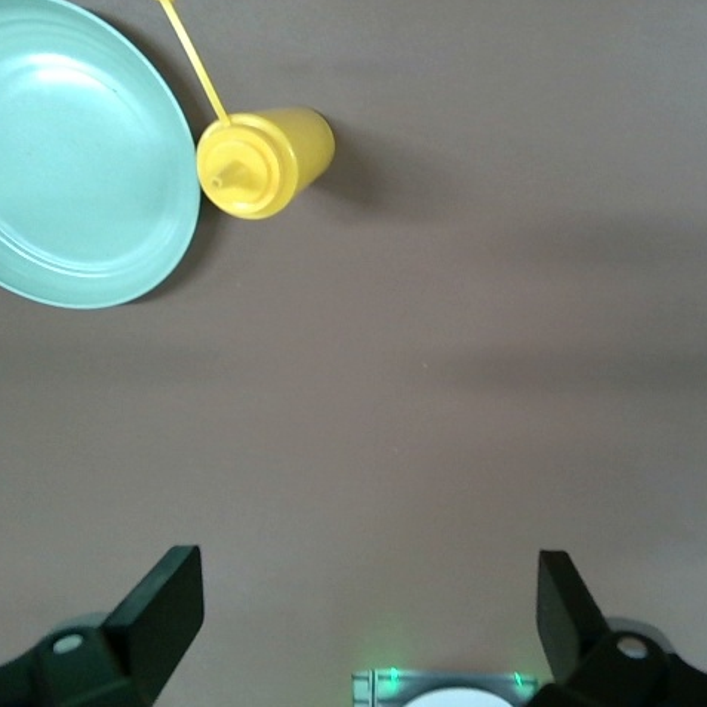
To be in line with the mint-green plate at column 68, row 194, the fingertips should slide 23 cm to the left.
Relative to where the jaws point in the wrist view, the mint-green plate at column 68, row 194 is 14 cm up.
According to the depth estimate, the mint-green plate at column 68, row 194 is 40 cm from the camera.
